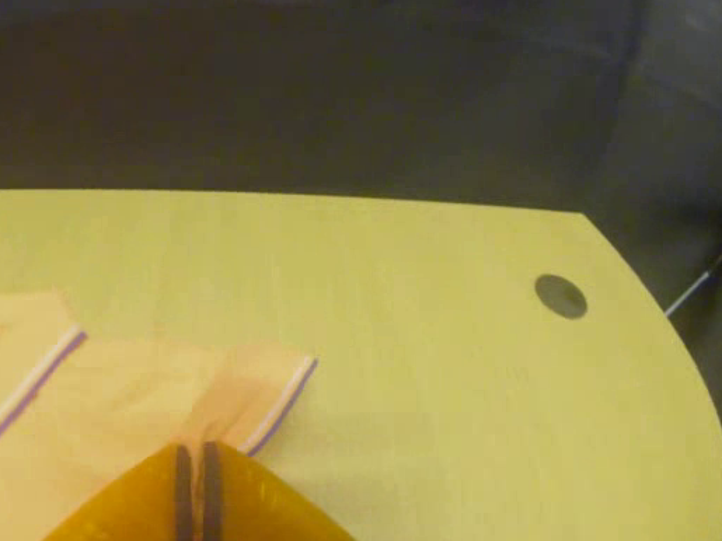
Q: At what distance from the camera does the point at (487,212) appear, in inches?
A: 18.7 inches
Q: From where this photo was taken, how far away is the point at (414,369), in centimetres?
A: 28.0 centimetres
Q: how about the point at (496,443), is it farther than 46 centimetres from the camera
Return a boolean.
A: false
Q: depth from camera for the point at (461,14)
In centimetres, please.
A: 34.1 centimetres
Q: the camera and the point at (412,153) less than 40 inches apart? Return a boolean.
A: true
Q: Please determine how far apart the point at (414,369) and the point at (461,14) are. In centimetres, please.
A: 33.4 centimetres
